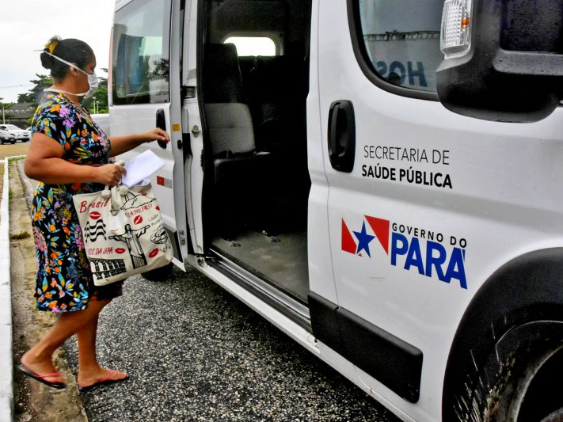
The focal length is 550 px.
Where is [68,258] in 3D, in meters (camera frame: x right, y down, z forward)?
(-1.02, 0.23, 2.64)

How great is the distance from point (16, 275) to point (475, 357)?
4529 millimetres

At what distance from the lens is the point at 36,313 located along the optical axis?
408 cm

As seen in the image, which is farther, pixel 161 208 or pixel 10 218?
pixel 10 218

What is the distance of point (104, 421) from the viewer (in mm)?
2630

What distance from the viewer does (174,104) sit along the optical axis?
3599 millimetres

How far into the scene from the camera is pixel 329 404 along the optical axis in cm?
269

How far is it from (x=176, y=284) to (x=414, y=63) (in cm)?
329

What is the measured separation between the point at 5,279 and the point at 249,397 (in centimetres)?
278

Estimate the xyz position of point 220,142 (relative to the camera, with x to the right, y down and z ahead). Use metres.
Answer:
(-0.45, -0.50, 4.04)

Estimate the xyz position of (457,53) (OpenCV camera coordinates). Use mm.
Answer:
(343, -307, 1078)

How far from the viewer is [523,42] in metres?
0.99

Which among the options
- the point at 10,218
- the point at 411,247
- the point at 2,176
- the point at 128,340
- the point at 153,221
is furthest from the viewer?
the point at 2,176

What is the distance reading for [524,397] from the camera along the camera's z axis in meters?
1.46

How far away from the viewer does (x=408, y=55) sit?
1828mm

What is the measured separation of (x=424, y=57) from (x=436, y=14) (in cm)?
13

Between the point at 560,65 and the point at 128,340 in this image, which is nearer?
the point at 560,65

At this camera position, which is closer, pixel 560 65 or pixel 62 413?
pixel 560 65

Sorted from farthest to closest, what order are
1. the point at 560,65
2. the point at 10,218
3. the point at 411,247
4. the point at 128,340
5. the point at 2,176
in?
1. the point at 2,176
2. the point at 10,218
3. the point at 128,340
4. the point at 411,247
5. the point at 560,65

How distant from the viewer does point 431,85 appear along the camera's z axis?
1.73m

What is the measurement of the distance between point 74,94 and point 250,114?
6.09 ft

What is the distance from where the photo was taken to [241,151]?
4097 millimetres

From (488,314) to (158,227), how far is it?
5.57 feet
